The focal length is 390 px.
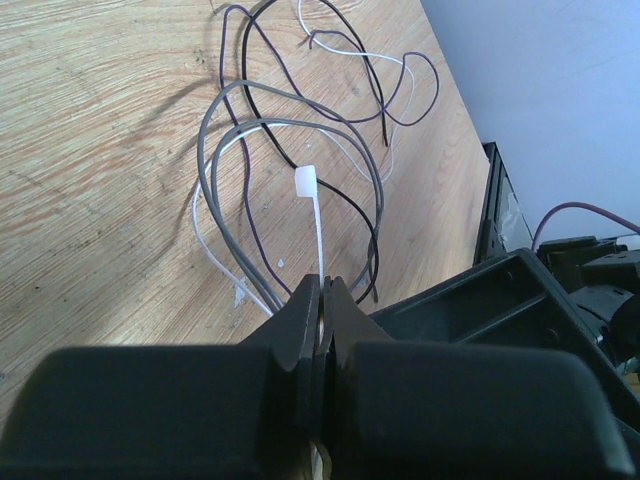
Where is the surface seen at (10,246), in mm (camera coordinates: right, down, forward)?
(-107, 2, 133)

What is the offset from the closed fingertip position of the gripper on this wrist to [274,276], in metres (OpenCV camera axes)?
(-0.020, 0.002, 0.073)

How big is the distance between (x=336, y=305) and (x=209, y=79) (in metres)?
0.17

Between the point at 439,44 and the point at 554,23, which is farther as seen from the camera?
the point at 439,44

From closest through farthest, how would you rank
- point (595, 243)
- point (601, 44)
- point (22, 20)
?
point (22, 20) < point (595, 243) < point (601, 44)

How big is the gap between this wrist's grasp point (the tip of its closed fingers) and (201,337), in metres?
0.07

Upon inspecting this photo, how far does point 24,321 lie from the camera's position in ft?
0.43

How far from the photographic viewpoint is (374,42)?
398 mm

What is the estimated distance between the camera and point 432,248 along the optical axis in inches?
16.09

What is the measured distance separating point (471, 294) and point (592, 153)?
2.123 ft

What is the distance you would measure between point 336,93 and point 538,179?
56.1cm

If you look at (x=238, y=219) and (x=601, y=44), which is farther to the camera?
(x=601, y=44)

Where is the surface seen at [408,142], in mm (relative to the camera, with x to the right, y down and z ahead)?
(93, -104, 414)

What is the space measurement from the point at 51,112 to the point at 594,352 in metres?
0.24

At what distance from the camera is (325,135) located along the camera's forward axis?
295mm

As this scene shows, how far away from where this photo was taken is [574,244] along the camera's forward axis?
0.44 meters

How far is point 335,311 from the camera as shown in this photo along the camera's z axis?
103 millimetres

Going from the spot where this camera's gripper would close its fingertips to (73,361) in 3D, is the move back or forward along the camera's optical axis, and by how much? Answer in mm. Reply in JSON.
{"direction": "back", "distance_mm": 116}

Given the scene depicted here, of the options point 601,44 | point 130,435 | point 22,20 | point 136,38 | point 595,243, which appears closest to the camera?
point 130,435

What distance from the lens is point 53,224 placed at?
145 mm

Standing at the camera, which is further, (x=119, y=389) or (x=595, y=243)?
(x=595, y=243)

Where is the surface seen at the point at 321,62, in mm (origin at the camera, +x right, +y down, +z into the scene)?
(1, -143, 312)

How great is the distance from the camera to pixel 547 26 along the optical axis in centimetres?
56.1

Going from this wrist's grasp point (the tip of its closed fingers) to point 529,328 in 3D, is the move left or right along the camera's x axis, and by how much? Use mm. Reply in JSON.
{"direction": "right", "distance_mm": 97}

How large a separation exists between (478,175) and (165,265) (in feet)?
1.75

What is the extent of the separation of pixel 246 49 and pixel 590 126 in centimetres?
62.1

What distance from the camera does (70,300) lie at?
144 mm
